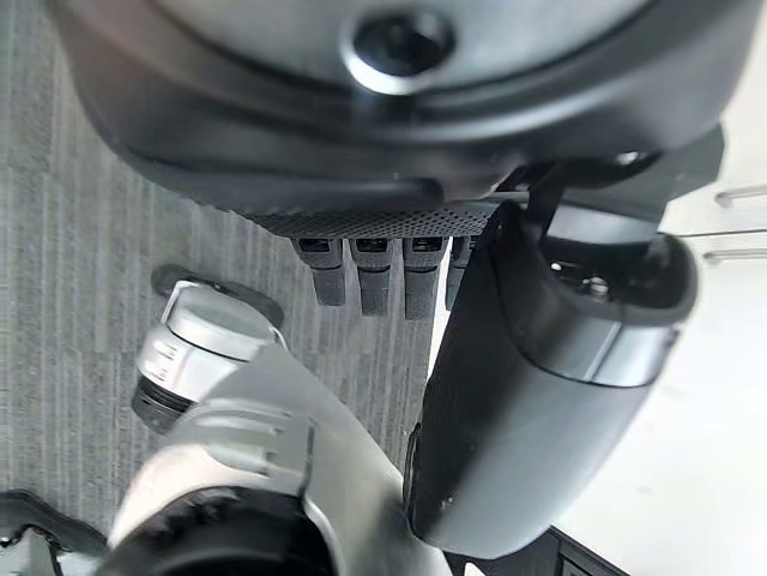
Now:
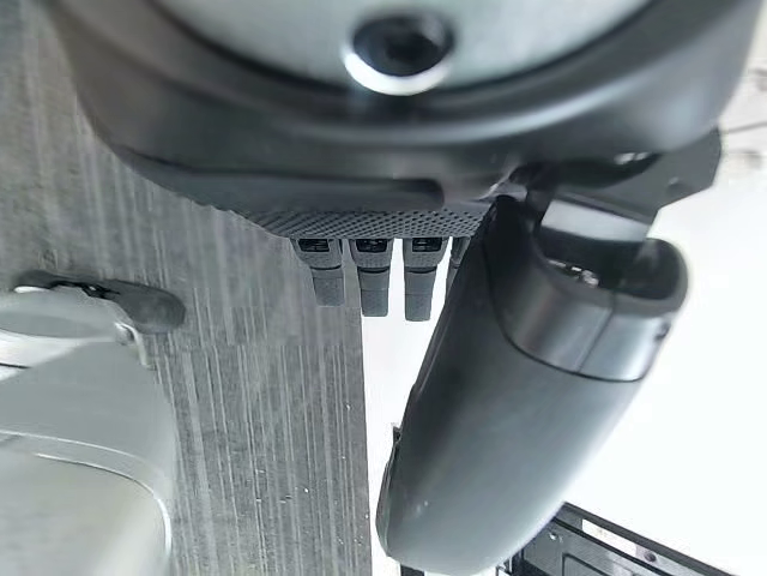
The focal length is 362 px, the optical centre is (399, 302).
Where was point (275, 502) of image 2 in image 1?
hidden
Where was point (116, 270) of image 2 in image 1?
[236, 273]
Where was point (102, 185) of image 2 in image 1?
hidden
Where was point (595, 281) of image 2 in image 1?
on the gripper
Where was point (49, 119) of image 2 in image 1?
hidden
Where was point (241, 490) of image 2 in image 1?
hidden
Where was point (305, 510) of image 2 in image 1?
hidden
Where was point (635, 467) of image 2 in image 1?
[723, 554]
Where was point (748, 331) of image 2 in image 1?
out of view
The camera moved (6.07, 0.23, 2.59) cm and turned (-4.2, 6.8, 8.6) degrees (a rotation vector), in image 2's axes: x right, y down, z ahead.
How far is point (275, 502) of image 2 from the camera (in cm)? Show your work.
In image 1: hidden, so can't triangulate
Depth ≈ 66.7 cm
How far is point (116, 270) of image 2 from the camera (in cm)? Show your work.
In image 1: (236, 273)
Lens distortion: small
Without the rotation = (236, 273) rotated by (4.2, -6.8, -8.6) degrees = (175, 273)
Parallax in x = 175 - 116 = 59 px
Pixels from centre = 175 - 399 = -224 px
Depth = (focal length · move right - pixels from centre · move ahead) / parallax = (362 · 6.07 - (-224) · 2.59) / 59 = (2197.34 - (-580.16)) / 59 = 2777.5 / 59 = 47.1 cm
